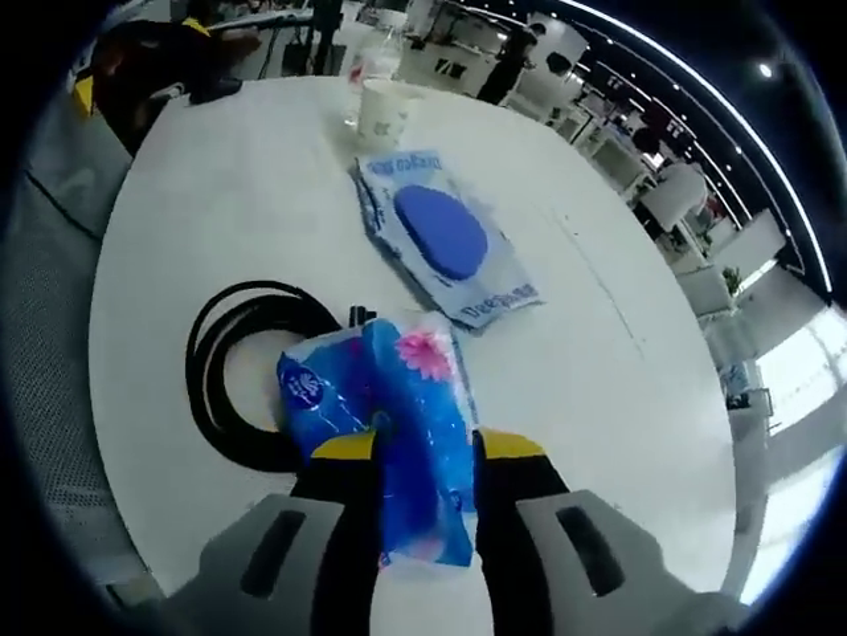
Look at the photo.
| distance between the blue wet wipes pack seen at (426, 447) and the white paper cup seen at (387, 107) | 0.31m |
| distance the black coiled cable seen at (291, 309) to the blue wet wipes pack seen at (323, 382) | 0.06m |
